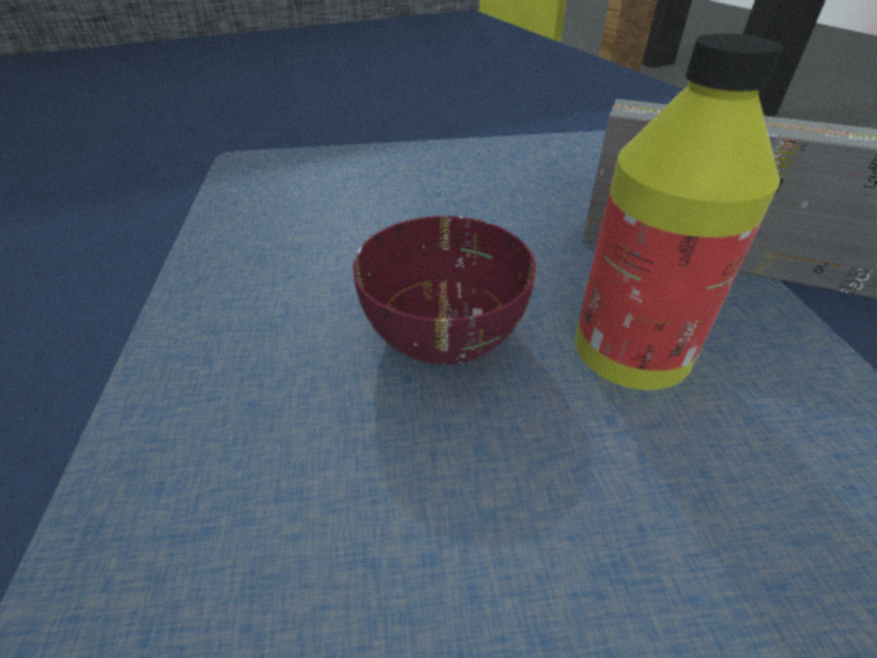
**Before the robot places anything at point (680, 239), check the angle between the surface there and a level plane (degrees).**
89°

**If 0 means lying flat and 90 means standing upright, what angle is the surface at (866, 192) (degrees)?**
90°

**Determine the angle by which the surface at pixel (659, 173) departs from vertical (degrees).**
33°

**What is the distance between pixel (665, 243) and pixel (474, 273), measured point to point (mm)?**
131 millimetres

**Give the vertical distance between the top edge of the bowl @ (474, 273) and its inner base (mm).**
49 millimetres

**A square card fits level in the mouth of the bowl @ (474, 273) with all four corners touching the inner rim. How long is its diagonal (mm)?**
96 millimetres

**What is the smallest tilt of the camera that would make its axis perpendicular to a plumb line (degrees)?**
42°

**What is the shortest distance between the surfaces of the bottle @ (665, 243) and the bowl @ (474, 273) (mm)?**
29 millimetres

